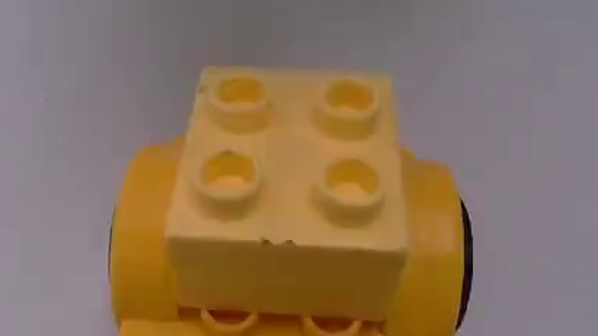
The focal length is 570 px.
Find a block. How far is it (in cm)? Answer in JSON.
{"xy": [287, 277], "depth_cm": 7.7}
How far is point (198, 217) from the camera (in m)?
0.075
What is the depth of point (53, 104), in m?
0.143
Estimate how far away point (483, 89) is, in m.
0.147
